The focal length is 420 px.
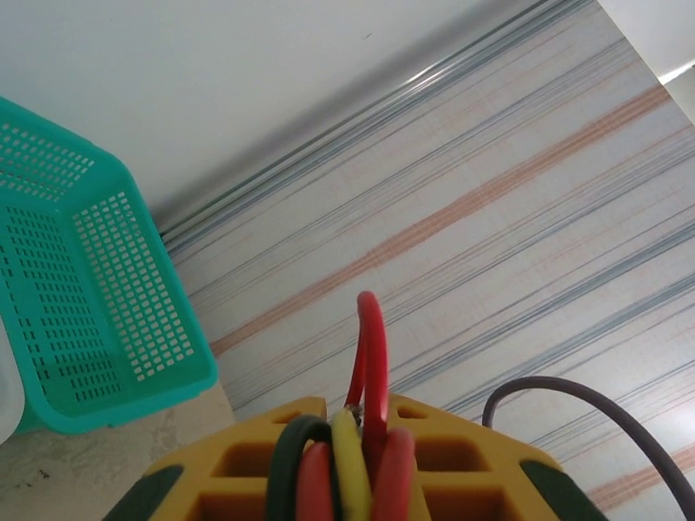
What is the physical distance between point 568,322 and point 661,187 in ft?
0.930

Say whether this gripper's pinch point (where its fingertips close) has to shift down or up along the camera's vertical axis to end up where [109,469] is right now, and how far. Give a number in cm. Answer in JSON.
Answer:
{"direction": "down", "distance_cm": 19.2}

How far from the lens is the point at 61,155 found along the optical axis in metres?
0.523

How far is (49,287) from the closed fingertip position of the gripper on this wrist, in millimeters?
537

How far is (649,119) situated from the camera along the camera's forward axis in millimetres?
736

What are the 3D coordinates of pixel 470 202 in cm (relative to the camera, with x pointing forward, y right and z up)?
(77.6, 23.4, 10.2)

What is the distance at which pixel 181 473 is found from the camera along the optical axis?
0.062m

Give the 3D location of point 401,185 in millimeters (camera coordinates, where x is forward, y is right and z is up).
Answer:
(804, 110, 138)

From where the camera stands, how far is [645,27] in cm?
130.6

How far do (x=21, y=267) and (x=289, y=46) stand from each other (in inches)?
18.94

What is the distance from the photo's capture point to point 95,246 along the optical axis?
22.71 inches

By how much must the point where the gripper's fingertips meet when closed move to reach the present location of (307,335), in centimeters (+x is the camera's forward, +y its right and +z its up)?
(70.5, -6.7, -11.3)

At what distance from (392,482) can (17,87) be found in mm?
627

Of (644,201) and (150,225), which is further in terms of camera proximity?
(644,201)

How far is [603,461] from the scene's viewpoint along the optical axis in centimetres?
68.2

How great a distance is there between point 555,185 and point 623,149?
0.131 meters

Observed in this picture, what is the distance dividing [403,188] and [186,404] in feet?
1.715

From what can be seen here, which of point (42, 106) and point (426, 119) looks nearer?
point (42, 106)

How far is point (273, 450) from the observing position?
70 millimetres

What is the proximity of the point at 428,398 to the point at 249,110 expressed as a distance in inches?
23.72

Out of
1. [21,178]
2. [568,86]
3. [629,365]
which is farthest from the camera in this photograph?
[568,86]

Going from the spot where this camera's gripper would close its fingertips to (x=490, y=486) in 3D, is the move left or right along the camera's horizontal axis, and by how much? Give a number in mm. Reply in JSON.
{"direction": "right", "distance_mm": 19}

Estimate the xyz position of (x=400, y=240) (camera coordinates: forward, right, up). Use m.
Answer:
(0.791, 0.106, 0.032)

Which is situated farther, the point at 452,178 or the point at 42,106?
the point at 452,178

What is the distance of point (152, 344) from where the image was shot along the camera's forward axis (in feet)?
1.788

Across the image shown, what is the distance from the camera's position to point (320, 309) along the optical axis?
0.801 meters

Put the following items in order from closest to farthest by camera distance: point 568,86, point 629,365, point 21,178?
1. point 21,178
2. point 629,365
3. point 568,86
